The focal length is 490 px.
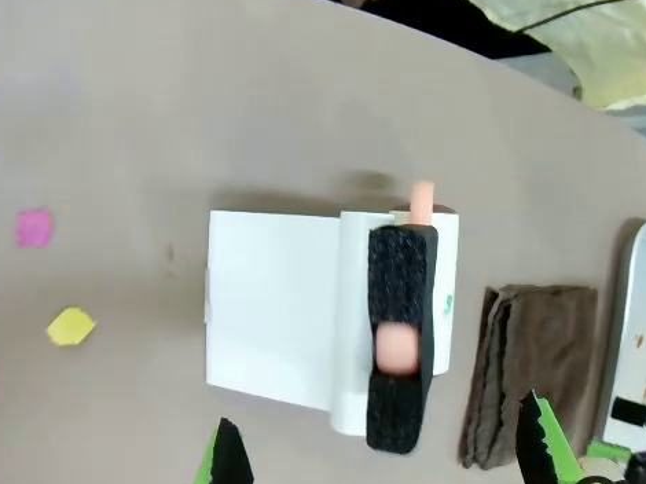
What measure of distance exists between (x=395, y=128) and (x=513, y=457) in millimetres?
324

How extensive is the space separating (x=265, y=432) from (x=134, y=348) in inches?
4.12

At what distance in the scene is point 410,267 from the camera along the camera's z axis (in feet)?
0.537

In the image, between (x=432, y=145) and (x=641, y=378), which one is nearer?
(x=432, y=145)

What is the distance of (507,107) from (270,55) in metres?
0.208

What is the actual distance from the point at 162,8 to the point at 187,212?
122mm

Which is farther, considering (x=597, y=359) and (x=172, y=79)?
(x=597, y=359)

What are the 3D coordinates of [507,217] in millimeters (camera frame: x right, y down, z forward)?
(154, -22, 395)

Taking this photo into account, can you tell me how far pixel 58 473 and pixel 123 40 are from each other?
0.830ft

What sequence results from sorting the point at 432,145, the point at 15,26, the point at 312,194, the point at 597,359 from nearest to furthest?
the point at 15,26 → the point at 312,194 → the point at 432,145 → the point at 597,359

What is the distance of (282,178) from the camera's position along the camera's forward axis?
11.93 inches

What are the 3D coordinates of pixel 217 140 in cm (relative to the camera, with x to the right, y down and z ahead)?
(-6.2, -6.0, 28.3)

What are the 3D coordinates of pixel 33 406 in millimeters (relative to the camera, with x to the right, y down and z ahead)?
(-167, 88, 240)

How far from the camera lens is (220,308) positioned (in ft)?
0.921

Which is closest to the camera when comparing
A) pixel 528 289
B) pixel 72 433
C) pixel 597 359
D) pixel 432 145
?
pixel 72 433

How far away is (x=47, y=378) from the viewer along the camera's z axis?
244 millimetres

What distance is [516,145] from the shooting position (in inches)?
15.57

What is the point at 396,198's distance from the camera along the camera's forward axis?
342 mm

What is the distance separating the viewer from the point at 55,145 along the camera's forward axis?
24.1 centimetres

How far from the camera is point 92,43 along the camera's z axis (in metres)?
0.244

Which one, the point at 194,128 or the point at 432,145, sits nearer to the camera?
the point at 194,128

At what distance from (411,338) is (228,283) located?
0.141m

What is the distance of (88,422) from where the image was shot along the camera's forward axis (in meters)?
0.255
